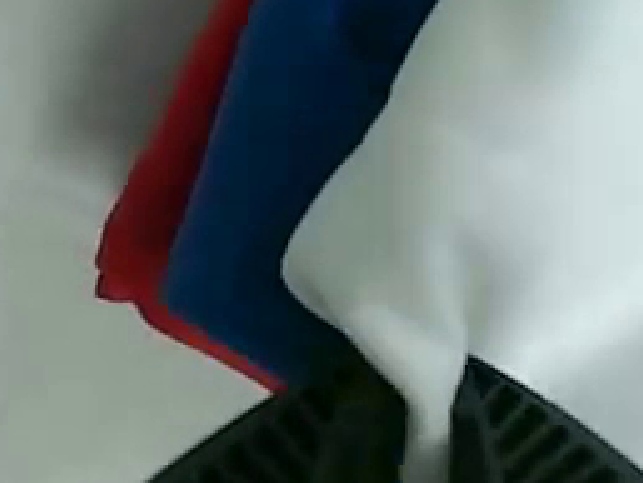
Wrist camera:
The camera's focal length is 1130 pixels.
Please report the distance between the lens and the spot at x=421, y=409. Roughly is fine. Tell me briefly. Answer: It's 127 mm away.
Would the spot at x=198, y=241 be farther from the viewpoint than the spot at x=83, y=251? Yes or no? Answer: No.
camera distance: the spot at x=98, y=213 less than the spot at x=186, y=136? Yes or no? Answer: No.
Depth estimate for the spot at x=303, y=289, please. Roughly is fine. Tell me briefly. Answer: Roughly 129 mm.
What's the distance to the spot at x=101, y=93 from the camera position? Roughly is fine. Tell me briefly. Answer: It's roughly 166 mm from the lens.
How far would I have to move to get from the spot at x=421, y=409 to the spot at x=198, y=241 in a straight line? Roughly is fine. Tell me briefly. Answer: roughly 32 mm
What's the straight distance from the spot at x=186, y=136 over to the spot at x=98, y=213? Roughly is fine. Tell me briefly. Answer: It's about 35 mm.
